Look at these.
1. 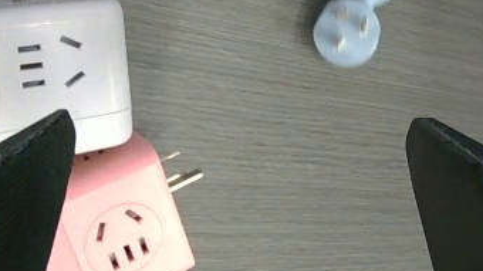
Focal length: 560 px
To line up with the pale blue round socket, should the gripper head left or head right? Right
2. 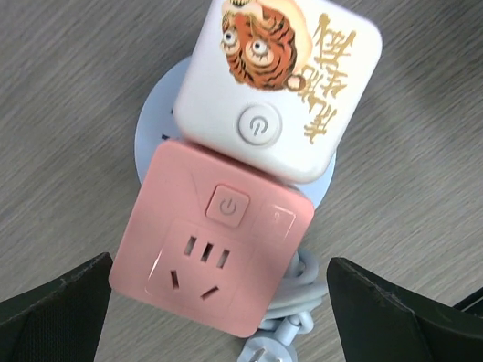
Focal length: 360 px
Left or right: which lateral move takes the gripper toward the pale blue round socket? Left
